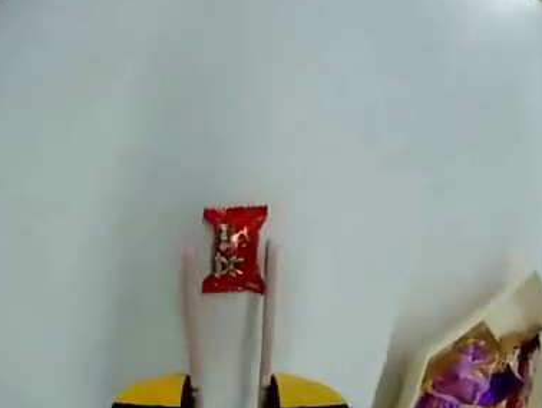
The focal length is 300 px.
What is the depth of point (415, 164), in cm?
15.8
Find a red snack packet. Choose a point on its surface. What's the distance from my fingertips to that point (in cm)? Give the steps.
Where the fingertips would meet: at (257, 357), depth ≈ 12.8 cm
Red snack packet: at (237, 224), depth ≈ 14.7 cm
Ahead = object depth − fingertip depth = 14.7 − 12.8 = 1.9 cm
Right of the fingertips ≈ -0.9 cm
Down from the fingertips ≈ -5.9 cm
Total distance = √(ahead² + right² + down²) = √(1.9² + (-0.9)² + (-5.9)²) = 6.3 cm
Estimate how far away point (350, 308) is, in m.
0.152
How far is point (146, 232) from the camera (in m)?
0.153
